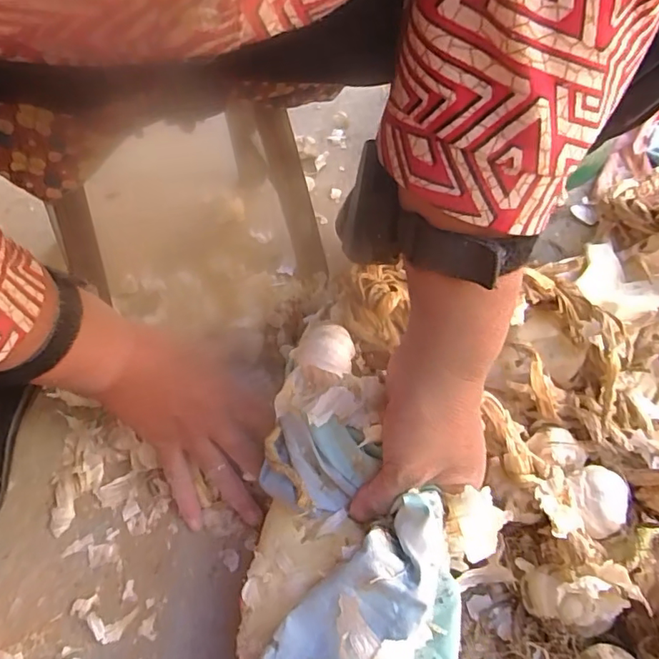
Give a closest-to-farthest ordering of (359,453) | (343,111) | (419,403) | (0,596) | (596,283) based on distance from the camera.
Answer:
(419,403), (359,453), (0,596), (596,283), (343,111)

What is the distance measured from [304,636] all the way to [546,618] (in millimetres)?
171

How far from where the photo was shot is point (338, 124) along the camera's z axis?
2.359 ft

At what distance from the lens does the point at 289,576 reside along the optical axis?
32.4 centimetres

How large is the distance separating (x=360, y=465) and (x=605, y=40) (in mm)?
250

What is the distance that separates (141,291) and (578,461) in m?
0.424

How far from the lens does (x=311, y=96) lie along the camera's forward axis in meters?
0.417

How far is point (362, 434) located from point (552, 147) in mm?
196

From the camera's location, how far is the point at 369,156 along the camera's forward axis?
0.297 meters

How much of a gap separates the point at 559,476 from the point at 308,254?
28.2 centimetres

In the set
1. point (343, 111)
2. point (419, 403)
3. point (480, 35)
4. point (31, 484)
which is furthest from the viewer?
point (343, 111)

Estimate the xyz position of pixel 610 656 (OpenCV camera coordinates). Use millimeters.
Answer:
(168, 195, 323)

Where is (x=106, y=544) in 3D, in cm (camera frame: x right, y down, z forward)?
(-16.7, 16.1, 40.4)

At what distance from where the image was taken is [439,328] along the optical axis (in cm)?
28.4

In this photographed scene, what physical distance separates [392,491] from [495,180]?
0.571ft

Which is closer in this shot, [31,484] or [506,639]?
[506,639]

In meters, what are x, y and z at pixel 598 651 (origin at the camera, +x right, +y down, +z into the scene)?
(0.163, 0.195, 0.329)

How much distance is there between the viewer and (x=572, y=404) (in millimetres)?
434

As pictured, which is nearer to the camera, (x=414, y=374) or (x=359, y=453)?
(x=414, y=374)

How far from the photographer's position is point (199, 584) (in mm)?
393

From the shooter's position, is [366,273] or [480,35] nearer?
[480,35]

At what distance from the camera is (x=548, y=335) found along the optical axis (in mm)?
462

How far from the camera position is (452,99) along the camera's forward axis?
0.217 m
